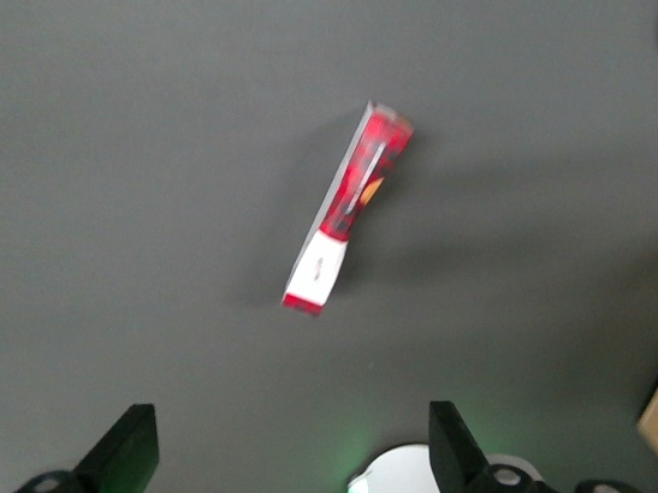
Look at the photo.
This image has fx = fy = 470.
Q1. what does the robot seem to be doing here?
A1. reaching for a box to pick up

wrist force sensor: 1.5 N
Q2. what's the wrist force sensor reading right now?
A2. 1.5 N

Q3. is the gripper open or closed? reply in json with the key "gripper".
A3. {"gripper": "open"}

Q4. Let me know how far beyond the spot at [482, 463] the spot at [232, 315] sits along the viewing direction. Measure in cm. A rough figure will do.
A4. 48 cm

Q5. The spot at [233, 434] or the cookie box at pixel [348, 206], which one's closer?
A5. the cookie box at pixel [348, 206]

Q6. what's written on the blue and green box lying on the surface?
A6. the box is actually red and white with a plaid pattern, and its writing is too blurry to read.

